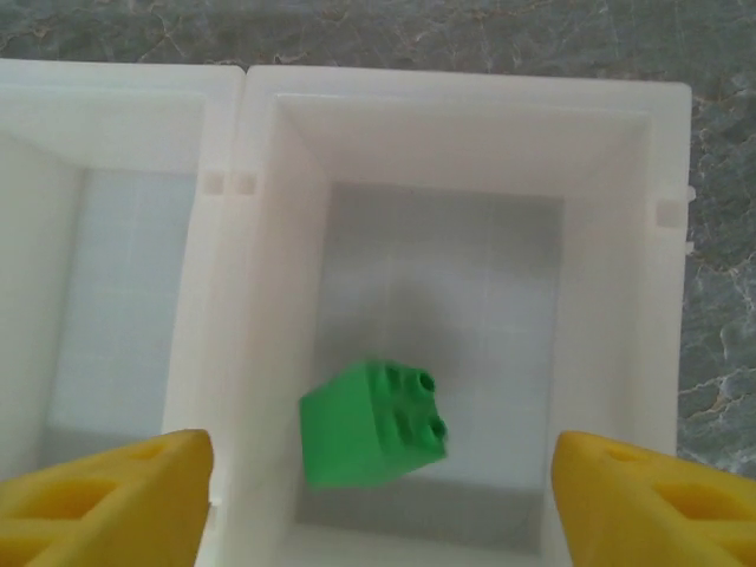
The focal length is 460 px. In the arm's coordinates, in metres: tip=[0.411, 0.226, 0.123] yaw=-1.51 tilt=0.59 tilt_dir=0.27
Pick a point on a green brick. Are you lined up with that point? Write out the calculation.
Green brick: at (373, 428)
Spot straight below the gripper: (409, 410)
Gap right in the image ≈ -0.010 m
Gap up in the image ≈ -0.004 m
Image right, in the arm's axes = (cos(yaw), sin(yaw)) = (cos(-1.51), sin(-1.51)) = (0.061, -0.998)
Image up, in the arm's axes = (-sin(yaw), cos(yaw)) = (0.998, 0.061)
Move = gap right × image right + gap up × image up = -0.010 × (0.061, -0.998) + (-0.004) × (0.998, 0.061) = (-0.005, 0.010) m
Target = tip + move = (0.411, 0.226) + (-0.005, 0.010) = (0.406, 0.236) m
Length of the move = √((-0.005)² + 0.010²) = 0.011 m
Lined up (within 0.02 m)? 0.011 < 0.02, so yes
